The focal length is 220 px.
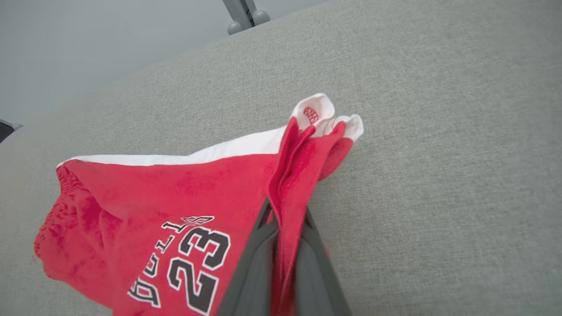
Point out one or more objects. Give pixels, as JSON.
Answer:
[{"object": "garment", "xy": [175, 188]}]

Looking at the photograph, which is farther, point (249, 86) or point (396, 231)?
point (249, 86)

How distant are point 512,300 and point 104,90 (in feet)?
1.533

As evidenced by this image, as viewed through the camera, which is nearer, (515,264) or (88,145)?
(515,264)

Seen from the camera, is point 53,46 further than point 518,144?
Yes

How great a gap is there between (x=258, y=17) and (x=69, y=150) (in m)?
0.368

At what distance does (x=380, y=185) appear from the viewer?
0.500 feet

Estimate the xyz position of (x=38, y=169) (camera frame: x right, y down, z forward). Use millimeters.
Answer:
(-323, 15, 275)

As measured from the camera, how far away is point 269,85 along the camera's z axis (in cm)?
21.7

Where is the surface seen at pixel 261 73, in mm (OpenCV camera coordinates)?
(-19, -89, 228)

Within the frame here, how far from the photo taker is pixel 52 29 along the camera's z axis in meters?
0.424

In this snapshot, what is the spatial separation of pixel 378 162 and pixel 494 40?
0.507 feet

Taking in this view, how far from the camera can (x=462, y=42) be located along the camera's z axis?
0.182 metres

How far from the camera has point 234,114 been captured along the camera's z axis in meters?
0.214

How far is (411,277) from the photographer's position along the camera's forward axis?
128 mm

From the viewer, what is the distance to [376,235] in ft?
0.465

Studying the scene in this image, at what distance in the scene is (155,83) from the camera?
0.274m

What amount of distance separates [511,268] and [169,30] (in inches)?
22.93
